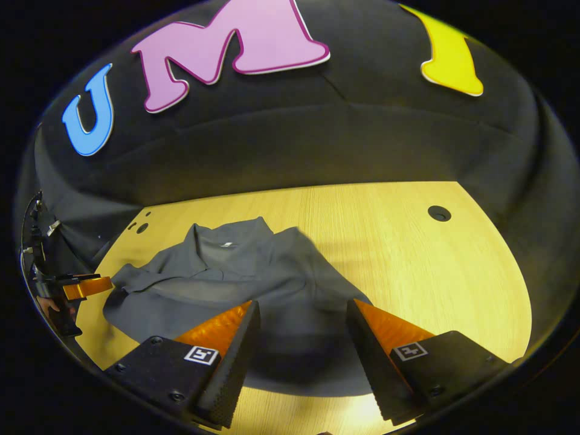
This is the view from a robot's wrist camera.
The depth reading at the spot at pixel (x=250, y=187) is 52.0 cm.
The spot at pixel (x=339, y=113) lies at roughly 31.0 cm from the camera.
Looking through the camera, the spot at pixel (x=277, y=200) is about 49.1 cm away.
